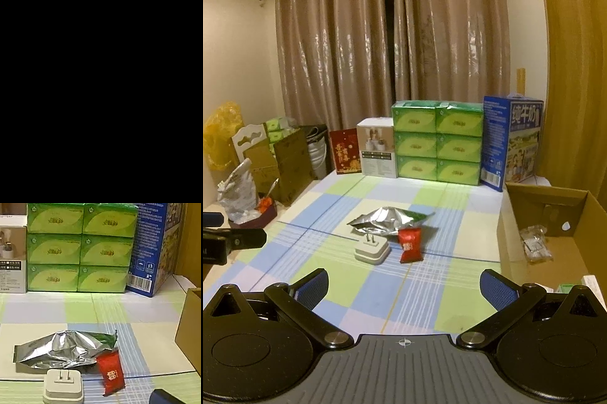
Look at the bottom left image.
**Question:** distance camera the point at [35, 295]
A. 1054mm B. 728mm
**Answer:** B.

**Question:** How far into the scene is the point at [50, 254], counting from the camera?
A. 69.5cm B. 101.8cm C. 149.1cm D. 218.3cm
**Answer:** A.

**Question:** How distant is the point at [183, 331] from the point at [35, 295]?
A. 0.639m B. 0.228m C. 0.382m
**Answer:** C.

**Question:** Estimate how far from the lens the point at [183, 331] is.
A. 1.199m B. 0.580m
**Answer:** B.

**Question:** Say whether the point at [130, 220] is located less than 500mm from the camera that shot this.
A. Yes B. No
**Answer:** B.

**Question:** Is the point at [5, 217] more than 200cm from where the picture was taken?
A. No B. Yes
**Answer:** A.

